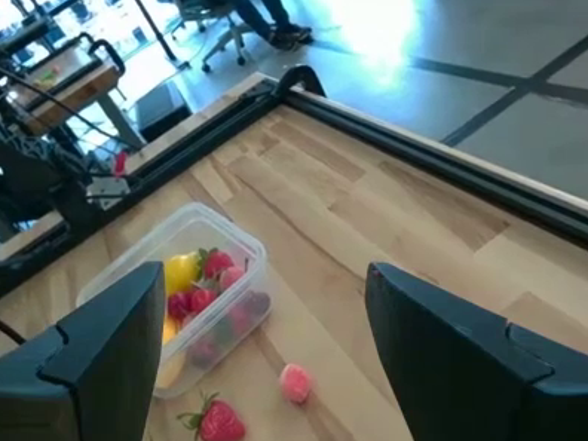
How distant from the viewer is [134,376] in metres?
0.078

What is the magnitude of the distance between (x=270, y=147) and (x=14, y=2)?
3.639 metres

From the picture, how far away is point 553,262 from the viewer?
1.262ft

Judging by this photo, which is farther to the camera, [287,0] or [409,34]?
[287,0]

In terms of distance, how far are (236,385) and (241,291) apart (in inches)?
3.08

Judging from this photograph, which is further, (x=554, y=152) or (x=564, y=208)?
(x=554, y=152)

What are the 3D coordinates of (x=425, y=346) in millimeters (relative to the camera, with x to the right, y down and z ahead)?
(22, 22, 87)

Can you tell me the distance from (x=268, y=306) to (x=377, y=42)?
259.1 centimetres

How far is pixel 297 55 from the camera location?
3.096 metres

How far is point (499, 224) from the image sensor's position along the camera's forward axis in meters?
0.429

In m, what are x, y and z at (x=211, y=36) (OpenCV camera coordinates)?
(-0.672, -1.493, 3.830)

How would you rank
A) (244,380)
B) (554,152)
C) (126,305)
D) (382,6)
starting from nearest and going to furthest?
(126,305) → (244,380) → (554,152) → (382,6)

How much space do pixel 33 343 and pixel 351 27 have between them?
3.256 meters

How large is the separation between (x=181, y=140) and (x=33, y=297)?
342 millimetres

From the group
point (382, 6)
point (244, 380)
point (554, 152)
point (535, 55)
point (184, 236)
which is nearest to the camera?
point (244, 380)

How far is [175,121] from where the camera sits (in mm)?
2049

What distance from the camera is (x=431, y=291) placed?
0.308ft

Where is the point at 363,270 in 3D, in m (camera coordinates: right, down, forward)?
(0.060, 0.045, 0.450)

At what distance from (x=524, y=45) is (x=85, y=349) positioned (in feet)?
8.005

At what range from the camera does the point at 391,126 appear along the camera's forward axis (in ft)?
1.893

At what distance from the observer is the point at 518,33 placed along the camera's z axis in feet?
7.374

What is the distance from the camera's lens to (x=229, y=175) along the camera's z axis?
676 millimetres

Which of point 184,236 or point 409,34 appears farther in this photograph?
point 409,34
